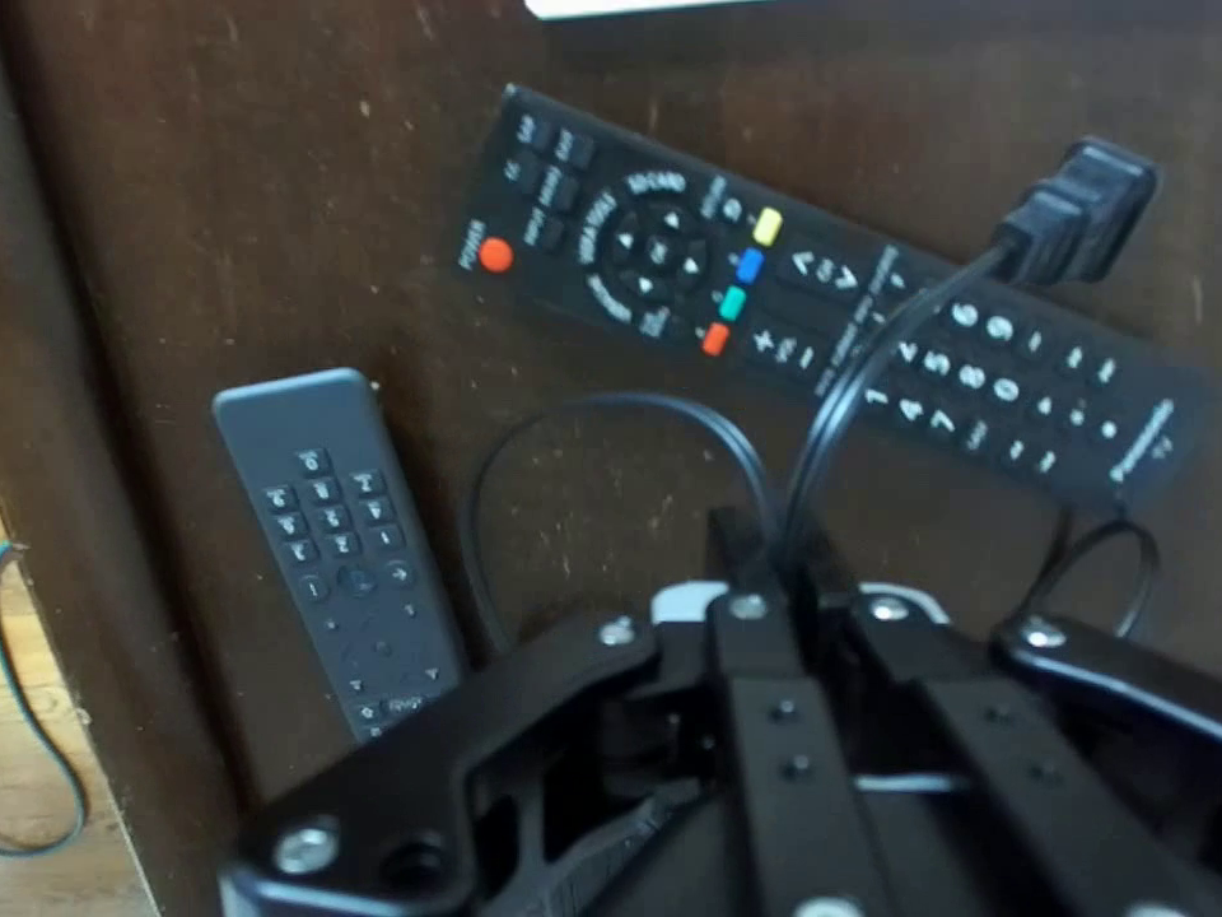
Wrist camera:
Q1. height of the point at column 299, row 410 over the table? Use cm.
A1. 2.7 centimeters

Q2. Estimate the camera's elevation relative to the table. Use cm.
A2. 27.0 centimeters

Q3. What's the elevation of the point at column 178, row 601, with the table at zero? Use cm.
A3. 0.0 centimeters

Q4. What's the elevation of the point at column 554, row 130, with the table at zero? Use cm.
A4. 2.5 centimeters

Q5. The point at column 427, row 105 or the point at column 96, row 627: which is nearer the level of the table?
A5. the point at column 427, row 105

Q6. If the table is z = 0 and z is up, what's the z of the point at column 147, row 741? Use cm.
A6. 2.1 centimeters

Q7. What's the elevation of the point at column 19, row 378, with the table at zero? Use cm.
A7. 2.0 centimeters

